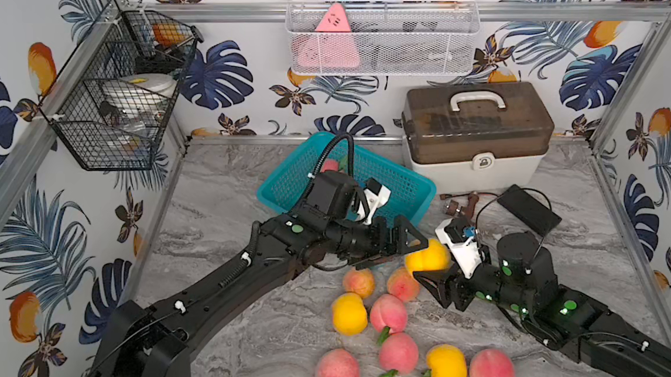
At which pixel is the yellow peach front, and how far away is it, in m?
(448, 365), 0.802 m
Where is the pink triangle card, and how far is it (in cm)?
(327, 54), 90.4 cm
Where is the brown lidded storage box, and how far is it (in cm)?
(459, 136), 95.0 cm
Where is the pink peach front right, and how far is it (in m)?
(493, 373), 0.780 m
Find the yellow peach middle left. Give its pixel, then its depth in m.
(350, 316), 0.858 m
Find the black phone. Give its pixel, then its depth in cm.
(541, 220), 106.0 cm
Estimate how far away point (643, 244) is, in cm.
107.6
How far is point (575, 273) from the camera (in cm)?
97.9
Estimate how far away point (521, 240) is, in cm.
61.5
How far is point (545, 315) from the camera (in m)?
0.588
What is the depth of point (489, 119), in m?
1.005
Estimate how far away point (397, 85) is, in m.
1.136
